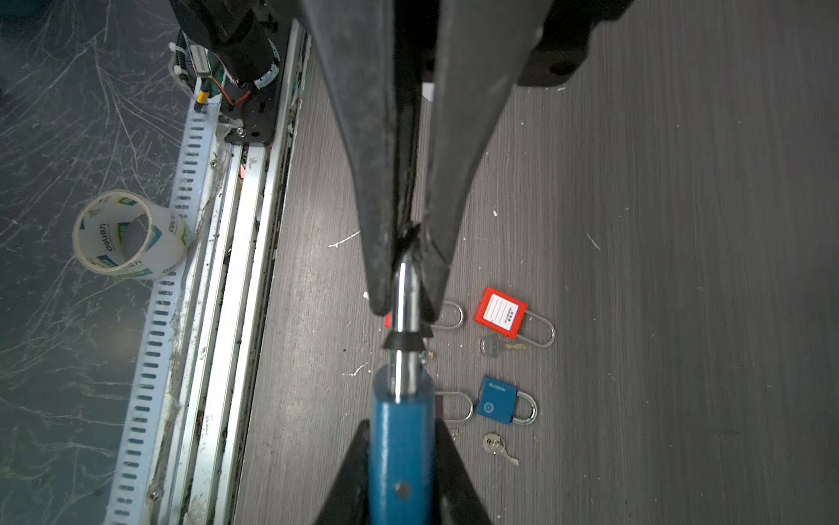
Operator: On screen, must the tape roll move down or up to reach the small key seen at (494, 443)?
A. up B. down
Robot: B
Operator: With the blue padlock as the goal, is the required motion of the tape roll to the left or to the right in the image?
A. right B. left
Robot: A
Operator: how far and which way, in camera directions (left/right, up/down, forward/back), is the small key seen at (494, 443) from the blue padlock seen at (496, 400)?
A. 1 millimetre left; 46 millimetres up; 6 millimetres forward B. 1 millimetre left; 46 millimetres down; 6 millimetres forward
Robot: B
